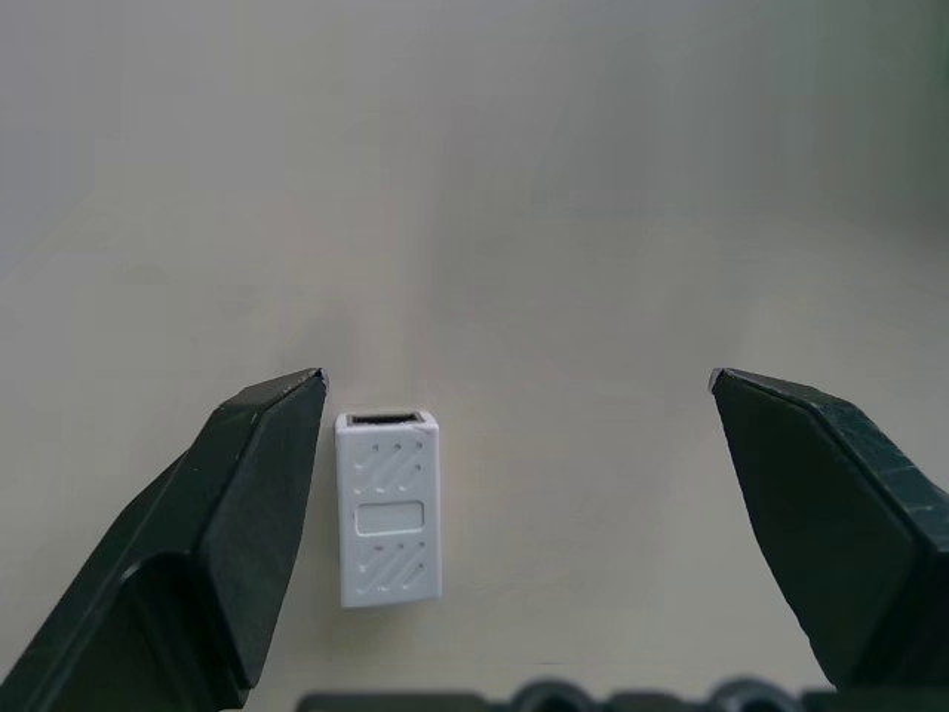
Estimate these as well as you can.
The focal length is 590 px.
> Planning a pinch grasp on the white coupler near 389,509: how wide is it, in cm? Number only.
2.0
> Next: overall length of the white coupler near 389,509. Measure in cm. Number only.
3.8
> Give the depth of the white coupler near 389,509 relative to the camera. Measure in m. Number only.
0.118
